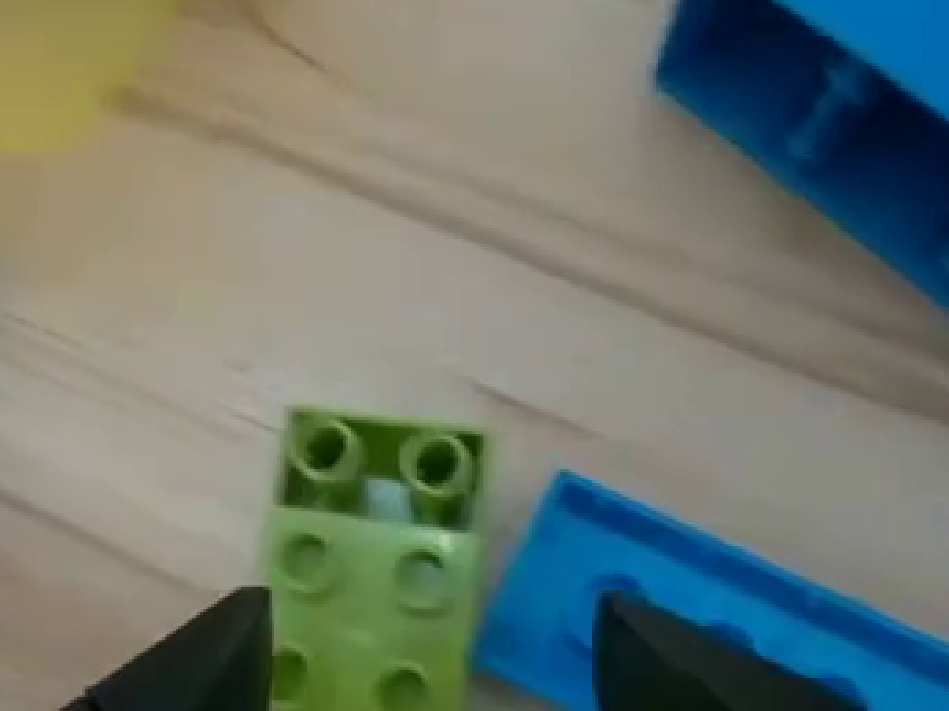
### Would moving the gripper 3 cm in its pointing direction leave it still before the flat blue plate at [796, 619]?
No.

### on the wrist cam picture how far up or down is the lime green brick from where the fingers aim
Down by 0.6 cm.

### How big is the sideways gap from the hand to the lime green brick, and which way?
Left by 0.8 cm.

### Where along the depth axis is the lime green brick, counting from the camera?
11.8 cm.

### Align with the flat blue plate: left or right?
Right.

